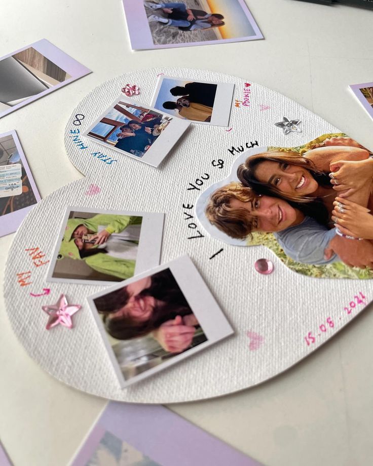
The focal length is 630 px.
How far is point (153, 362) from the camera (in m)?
0.29
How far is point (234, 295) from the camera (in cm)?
31.2
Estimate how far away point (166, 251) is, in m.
0.33
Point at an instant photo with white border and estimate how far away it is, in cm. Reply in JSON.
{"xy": [194, 302], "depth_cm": 30.5}
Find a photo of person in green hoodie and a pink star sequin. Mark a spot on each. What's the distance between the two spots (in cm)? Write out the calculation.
Photo of person in green hoodie: pixel (99, 246), depth ≈ 32.3 cm
Pink star sequin: pixel (60, 313), depth ≈ 30.2 cm
Offset across the image ≈ 3.5 cm
Depth offset = 32.3 - 30.2 = 2.1 cm
Distance = √(offset across the image² + depth offset²) = √(3.5² + 2.1²) = 4.1 cm
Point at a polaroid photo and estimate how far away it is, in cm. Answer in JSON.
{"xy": [157, 319], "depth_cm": 29.9}
